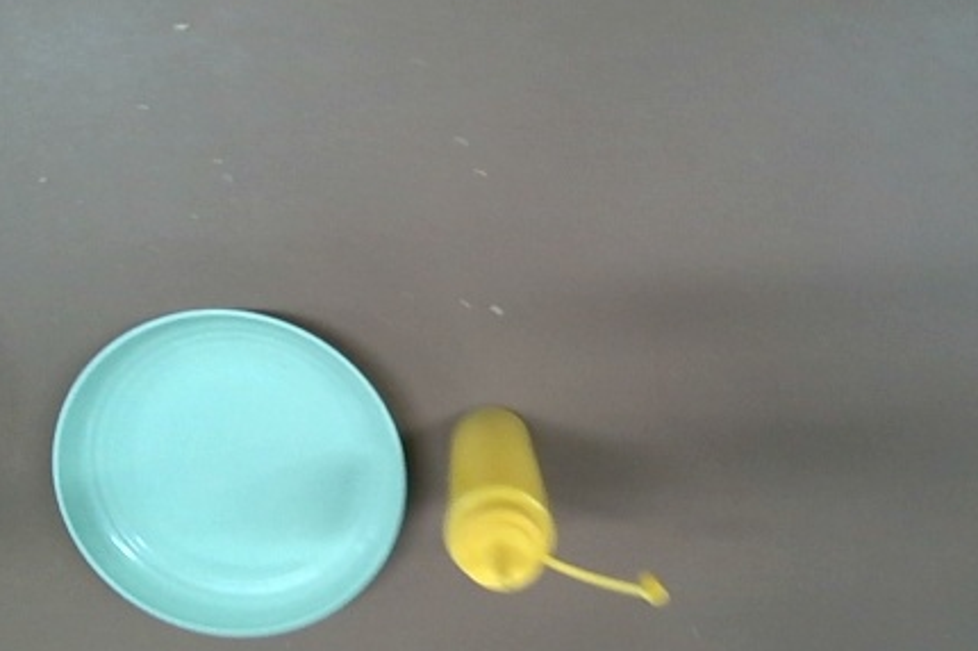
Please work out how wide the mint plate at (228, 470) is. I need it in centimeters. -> Approximately 20.0 centimeters.
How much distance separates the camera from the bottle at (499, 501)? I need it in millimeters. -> That's 387 millimeters.
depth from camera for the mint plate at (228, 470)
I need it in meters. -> It's roughly 0.523 meters from the lens.
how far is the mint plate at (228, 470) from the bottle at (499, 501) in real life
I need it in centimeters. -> My estimate is 21.0 centimeters.
